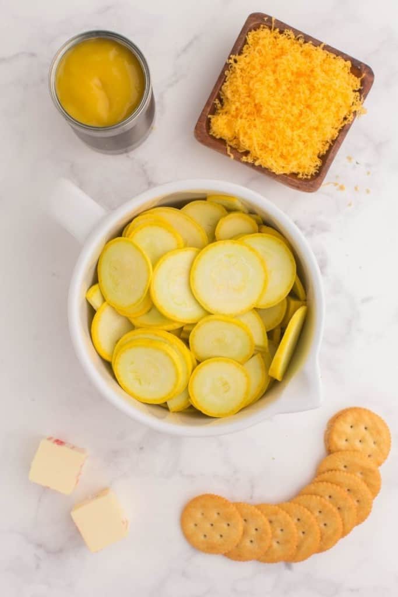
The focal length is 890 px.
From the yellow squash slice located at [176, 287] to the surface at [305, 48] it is 206 mm.
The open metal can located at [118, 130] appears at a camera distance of 619 mm.
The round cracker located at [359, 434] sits 696 mm from the camera.
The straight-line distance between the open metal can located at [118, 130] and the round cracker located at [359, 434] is 298 mm.
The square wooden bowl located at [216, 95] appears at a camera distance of 653 mm.
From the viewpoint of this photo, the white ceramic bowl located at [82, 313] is 590 mm away.
